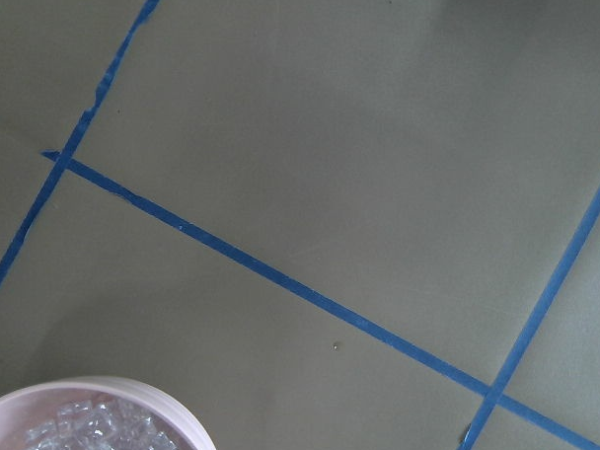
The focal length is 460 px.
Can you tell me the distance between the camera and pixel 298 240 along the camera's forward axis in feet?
1.223

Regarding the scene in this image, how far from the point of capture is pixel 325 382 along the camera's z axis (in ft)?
1.215

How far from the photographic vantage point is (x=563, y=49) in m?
0.371

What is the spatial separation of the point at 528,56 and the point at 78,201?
0.388m

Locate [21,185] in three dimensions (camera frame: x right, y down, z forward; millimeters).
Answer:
(-232, -33, 379)

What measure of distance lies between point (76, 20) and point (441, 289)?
376mm

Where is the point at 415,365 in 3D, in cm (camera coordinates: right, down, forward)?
(9.4, 11.4, 36.9)

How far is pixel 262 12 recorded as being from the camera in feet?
1.236

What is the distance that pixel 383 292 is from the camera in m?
0.371

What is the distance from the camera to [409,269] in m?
0.371

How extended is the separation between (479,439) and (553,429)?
2.37 inches

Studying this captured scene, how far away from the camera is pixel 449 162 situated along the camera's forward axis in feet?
1.219

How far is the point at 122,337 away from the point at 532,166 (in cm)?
36.2

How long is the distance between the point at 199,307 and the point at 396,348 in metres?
0.163

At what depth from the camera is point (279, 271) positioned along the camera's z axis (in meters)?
0.373

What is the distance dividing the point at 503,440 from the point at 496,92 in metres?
0.282

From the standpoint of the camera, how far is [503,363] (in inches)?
14.48

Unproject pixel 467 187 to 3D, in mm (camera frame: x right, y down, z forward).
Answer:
(136, -31, 371)
